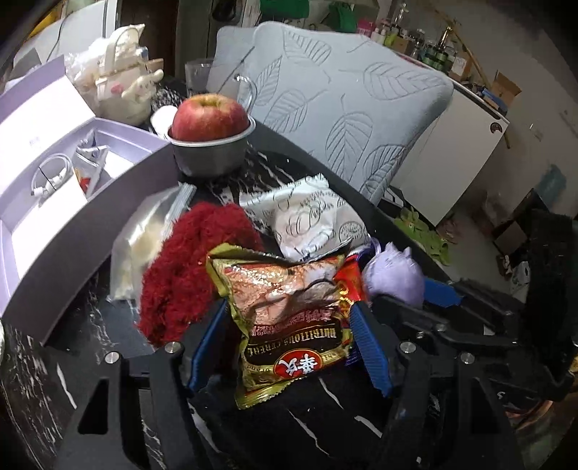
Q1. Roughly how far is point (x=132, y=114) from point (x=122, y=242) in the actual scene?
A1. Approx. 28.4 cm.

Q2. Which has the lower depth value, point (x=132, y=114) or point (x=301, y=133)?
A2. Point (x=132, y=114).

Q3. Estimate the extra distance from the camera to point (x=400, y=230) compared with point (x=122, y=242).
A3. Approx. 11.1 cm.

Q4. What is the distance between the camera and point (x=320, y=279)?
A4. Approx. 11.0 cm.

